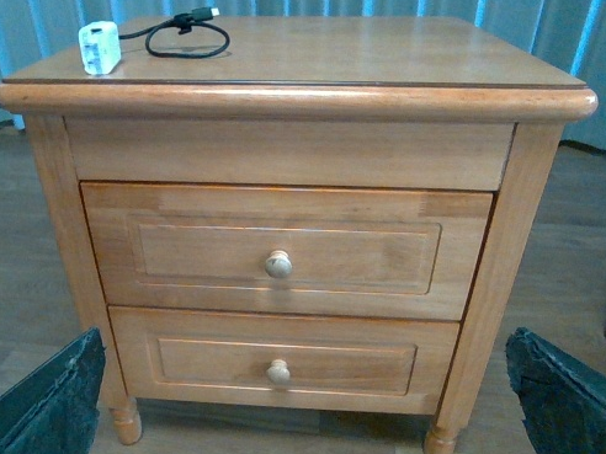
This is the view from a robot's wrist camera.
Input: Sweeping your eyes across the image from left to right, which do you reach first, the charger @ (99,48) or the nightstand @ (496,238)?
a: the charger
b: the nightstand
Output: a: the charger
Input: Split the photo with one vertical cut so the nightstand @ (496,238) and the charger @ (99,48) land in different parts: is the charger @ (99,48) in the right or left part?
a: left
b: right
Output: a: left
